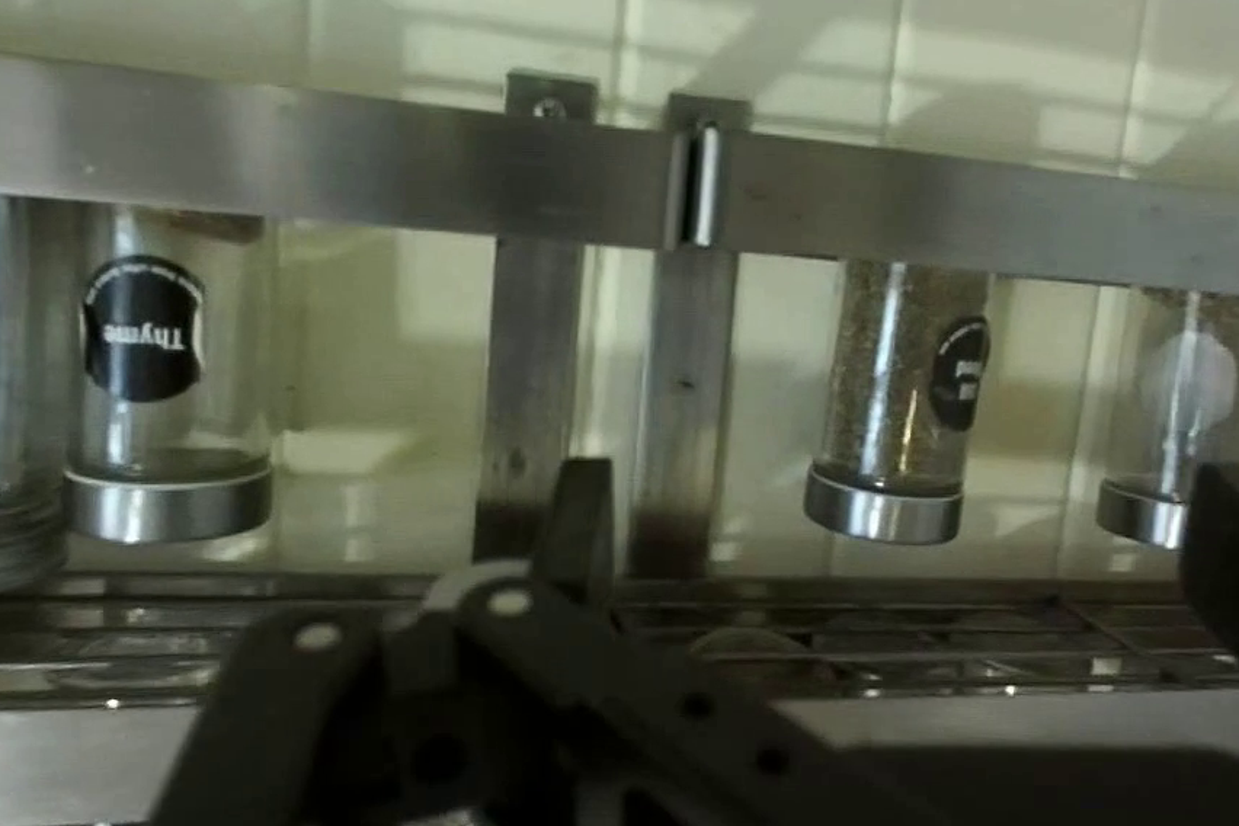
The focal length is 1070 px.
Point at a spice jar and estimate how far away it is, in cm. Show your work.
Position in the image: (881, 496)
Opposite edges: (831, 390), (972, 414)
Apparent size = √((972 − 831)² + (414 − 390)²) = 143 px
Actual size ≈ 3.8 cm
Depth = focal length × actual size ÷ apparent size = 1070 × 3.8 ÷ 143 = 28.4 cm
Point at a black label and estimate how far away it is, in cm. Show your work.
Position in the image: (144, 295)
Opposite edges: (142, 256), (142, 402)
Apparent size = 402 − 256 = 146 px
Actual size ≈ 3.1 cm
Depth = focal length × actual size ÷ apparent size = 1070 × 3.1 ÷ 146 = 22.7 cm
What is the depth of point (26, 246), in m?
0.227
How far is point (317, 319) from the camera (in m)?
0.289
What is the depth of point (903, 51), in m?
0.320
